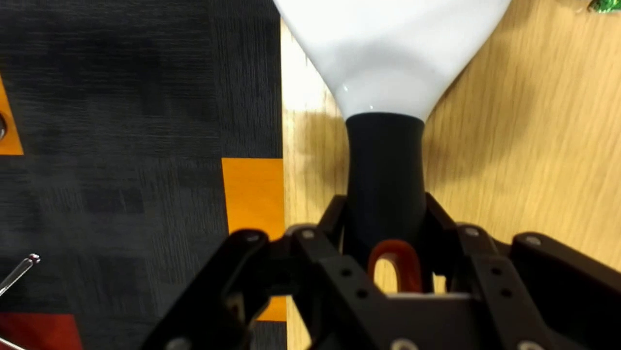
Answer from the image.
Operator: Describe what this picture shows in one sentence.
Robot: A black gripper holds the dark handle of a tool with a white flared head and a red loop at its end, above a light wooden surface beside a dark floor with orange and red patches.
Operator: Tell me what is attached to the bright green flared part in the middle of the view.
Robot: The flared part is white; a black handle.
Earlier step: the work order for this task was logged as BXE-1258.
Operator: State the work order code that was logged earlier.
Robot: The work order code logged earlier was BXE-1258.
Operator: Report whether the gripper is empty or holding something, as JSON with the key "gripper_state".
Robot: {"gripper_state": "holding something"}
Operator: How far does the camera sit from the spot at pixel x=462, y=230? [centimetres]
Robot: approx. 12.6 centimetres
